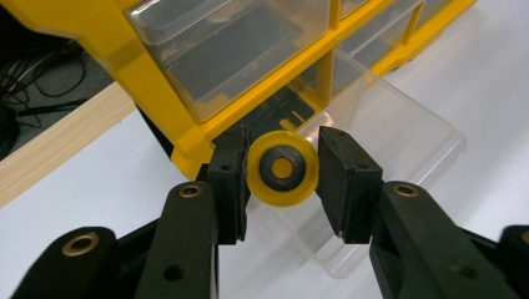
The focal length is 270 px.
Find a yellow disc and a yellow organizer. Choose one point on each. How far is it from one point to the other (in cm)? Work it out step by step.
Yellow disc: pixel (280, 138), depth ≈ 9.3 cm
Yellow organizer: pixel (92, 21), depth ≈ 9.2 cm
Offset in the image plane ≈ 7.5 cm
Depth offset = 9.3 − 9.2 = 0.1 cm
Total distance = √(offset in the image plane² + depth offset²) = √(7.5² + 0.1²) = 7.5 cm
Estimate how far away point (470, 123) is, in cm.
27.2
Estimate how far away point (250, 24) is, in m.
0.144
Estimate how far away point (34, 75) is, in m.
1.417
